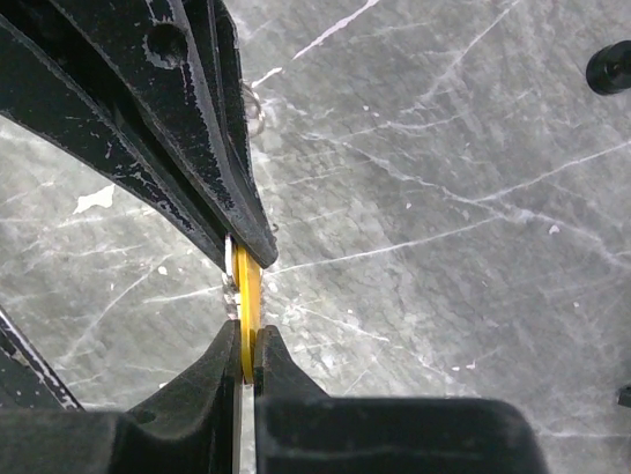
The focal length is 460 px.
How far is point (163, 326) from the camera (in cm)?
40.6
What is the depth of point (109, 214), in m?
0.39
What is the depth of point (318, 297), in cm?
41.2
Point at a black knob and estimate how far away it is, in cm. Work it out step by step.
Location: (611, 66)
Edges: (609, 45), (609, 94)
Size in pixels = 94 − 45 = 49 px
True size ≈ 3.9 cm
Depth = focal length × true size ÷ size in pixels = 460 × 3.9 ÷ 49 = 36.6 cm
